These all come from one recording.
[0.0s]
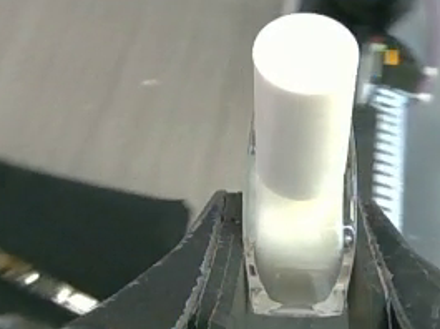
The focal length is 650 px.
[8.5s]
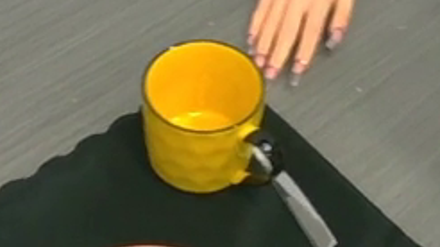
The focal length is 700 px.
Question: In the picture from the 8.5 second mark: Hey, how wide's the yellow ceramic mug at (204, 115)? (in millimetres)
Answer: 84 millimeters

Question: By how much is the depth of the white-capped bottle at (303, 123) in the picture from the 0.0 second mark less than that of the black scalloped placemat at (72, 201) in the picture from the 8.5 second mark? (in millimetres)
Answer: 444 millimeters

